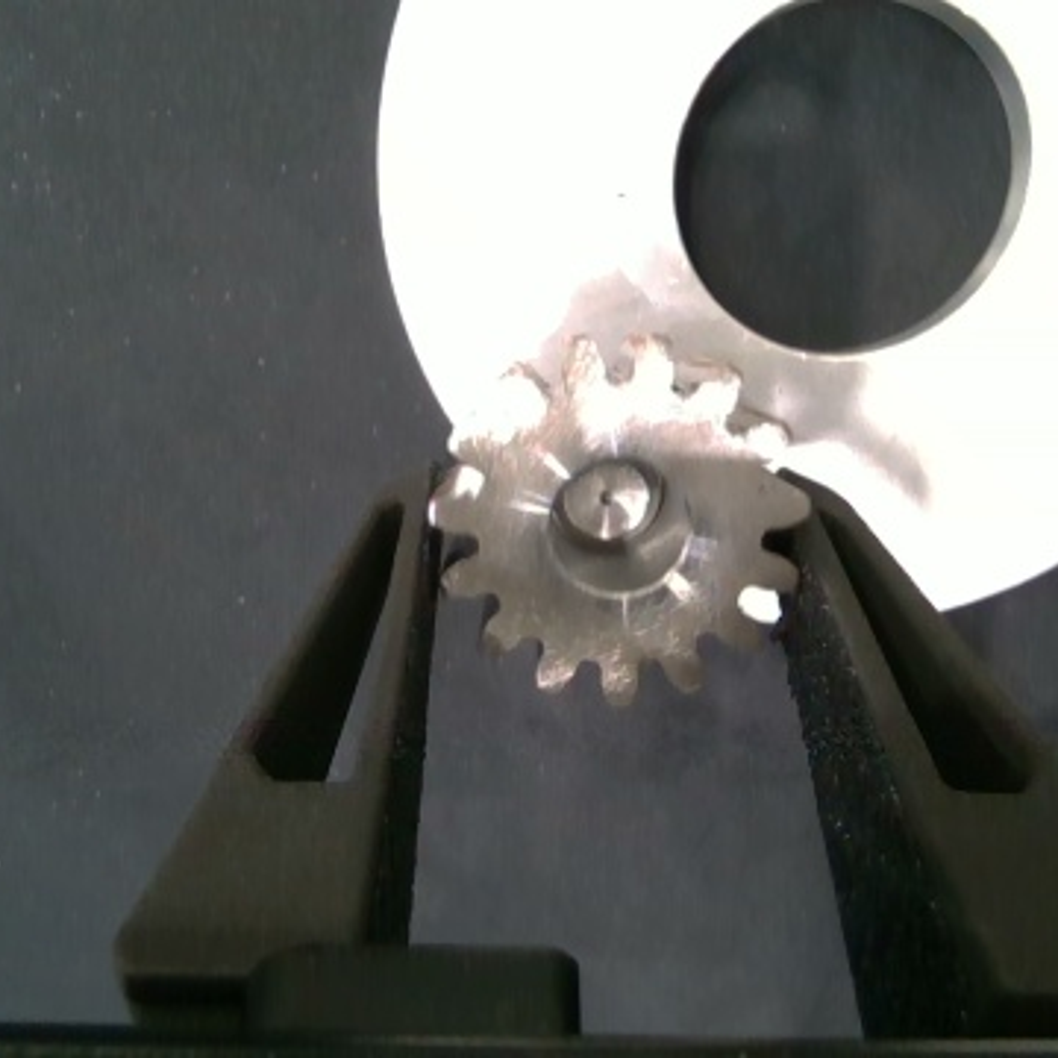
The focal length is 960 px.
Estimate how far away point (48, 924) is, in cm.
19.6
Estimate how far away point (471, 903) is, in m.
0.19
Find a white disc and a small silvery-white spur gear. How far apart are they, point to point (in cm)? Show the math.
White disc: pixel (988, 439), depth ≈ 14.9 cm
Small silvery-white spur gear: pixel (618, 501), depth ≈ 10.9 cm
Difference across the image ≈ 6.3 cm
Depth difference = 14.9 − 10.9 = 4.0 cm
Distance = √(difference across the image² + depth difference²) = √(6.3² + 4.0²) = 7.5 cm
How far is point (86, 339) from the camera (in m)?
0.16
